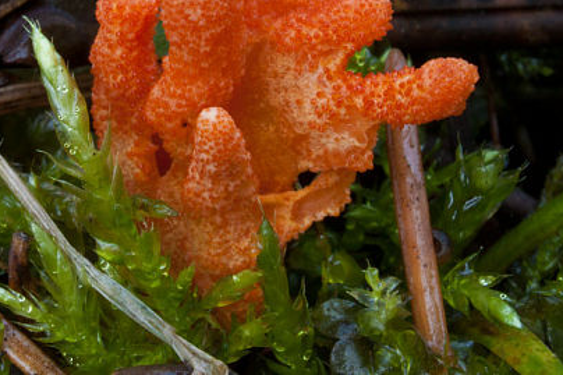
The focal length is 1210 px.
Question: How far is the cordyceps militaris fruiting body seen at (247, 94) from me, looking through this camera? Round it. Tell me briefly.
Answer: About 7 centimetres.

